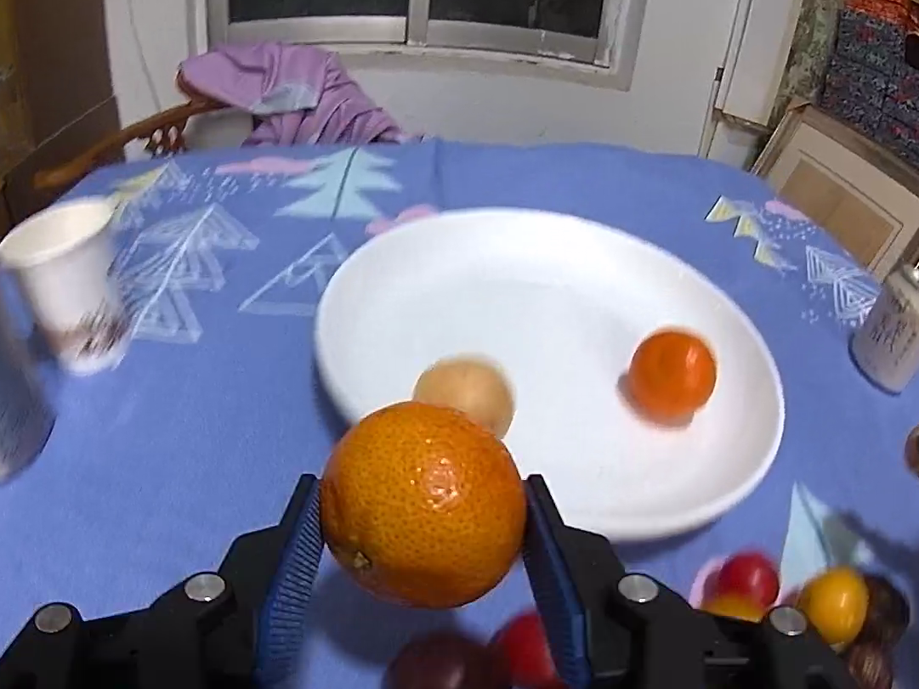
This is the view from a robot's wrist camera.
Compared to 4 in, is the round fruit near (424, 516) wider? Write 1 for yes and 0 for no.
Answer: 0
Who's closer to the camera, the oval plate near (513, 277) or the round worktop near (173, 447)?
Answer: the round worktop
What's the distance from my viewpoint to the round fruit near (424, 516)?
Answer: approximately 9.7 cm
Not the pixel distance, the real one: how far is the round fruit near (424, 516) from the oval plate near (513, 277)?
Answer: approximately 26.9 cm
